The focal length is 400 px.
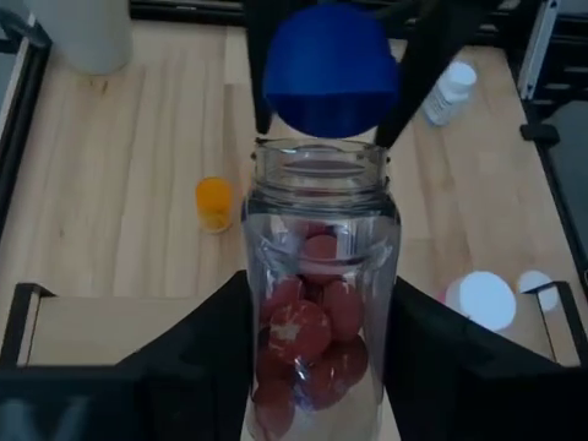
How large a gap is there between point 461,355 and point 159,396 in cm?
4.8

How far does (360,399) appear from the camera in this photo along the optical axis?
0.285ft

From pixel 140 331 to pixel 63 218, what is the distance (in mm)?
250

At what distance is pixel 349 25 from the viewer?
112 mm

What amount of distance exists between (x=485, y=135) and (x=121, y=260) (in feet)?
1.799

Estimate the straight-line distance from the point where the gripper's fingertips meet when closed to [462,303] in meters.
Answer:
0.183

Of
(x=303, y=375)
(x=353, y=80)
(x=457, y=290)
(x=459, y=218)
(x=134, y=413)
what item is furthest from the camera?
(x=459, y=218)

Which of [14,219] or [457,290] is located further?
[14,219]

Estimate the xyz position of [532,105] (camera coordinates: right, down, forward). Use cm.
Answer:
(38.7, -18.6, 65.5)

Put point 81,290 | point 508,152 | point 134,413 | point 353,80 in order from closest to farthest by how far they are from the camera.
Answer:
point 134,413
point 353,80
point 81,290
point 508,152

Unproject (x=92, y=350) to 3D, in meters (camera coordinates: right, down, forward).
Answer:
(-0.144, 0.093, 0.276)

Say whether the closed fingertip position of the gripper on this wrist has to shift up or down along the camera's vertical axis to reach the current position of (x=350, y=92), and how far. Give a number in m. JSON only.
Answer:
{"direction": "up", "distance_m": 0.054}

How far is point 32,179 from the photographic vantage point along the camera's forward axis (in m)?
0.472

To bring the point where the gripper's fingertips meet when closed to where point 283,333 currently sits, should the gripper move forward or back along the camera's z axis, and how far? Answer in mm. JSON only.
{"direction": "back", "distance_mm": 27}

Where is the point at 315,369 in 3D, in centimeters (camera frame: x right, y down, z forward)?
(0.4, 3.1, 8.3)

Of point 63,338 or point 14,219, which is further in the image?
point 14,219

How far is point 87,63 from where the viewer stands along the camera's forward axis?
528mm

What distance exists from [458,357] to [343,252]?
0.029 m

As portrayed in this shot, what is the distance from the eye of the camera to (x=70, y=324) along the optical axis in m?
0.281

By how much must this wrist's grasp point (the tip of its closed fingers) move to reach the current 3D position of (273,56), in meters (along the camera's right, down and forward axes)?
(-0.012, -0.067, 0.004)

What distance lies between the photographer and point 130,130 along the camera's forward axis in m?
0.523

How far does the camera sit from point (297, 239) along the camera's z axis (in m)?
0.083

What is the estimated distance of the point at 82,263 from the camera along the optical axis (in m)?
0.441

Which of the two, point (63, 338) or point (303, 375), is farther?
point (63, 338)

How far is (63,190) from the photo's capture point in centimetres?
47.3

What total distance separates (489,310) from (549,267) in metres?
0.360

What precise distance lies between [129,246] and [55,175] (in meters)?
0.135
